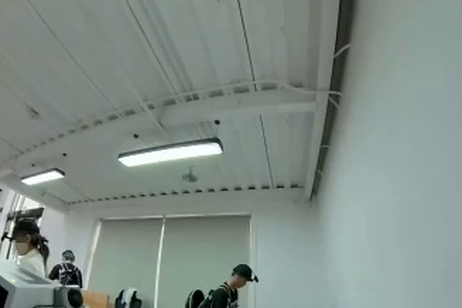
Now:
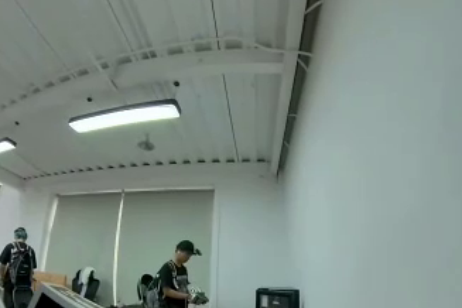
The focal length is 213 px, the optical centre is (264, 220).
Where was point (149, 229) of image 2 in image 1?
[189, 252]
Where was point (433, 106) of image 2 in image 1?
[451, 167]
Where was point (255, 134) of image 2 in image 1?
[289, 165]
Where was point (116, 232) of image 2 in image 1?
[158, 254]
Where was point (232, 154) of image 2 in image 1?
[267, 182]
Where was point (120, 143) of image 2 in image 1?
[165, 175]
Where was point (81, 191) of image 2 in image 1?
[124, 216]
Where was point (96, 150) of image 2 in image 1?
[142, 181]
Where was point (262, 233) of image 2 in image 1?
[297, 257]
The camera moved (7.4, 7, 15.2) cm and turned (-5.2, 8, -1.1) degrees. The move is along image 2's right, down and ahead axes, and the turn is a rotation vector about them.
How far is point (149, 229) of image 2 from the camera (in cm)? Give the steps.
Match in image 1: (189, 252)
Lens distortion: too large to triangulate
Depth by eye ≈ 308.5 cm
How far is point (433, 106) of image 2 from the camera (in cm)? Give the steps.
Match in image 1: (451, 167)
Lens distortion: too large to triangulate
Depth by eye ≈ 36.1 cm
